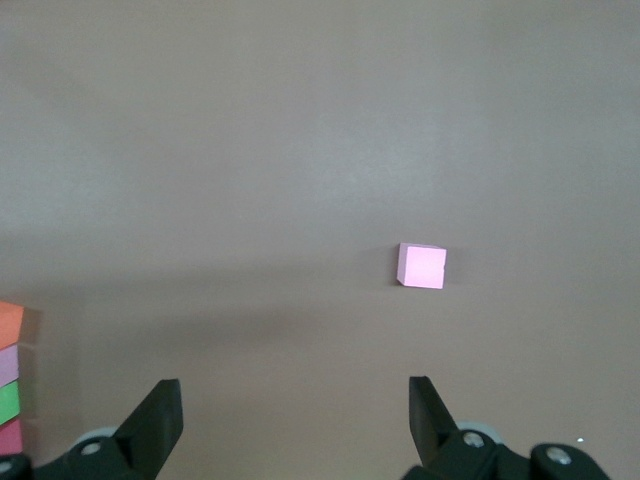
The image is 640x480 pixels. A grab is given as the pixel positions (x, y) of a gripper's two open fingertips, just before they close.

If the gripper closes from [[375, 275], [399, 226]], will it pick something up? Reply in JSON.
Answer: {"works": false, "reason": "misses"}

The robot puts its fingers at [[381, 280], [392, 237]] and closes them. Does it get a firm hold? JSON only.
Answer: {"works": false, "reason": "misses"}

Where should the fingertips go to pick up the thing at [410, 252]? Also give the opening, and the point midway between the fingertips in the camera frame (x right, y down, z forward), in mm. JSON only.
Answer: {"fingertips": [[418, 288], [421, 240]], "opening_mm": 79, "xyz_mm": [157, 37, 623]}

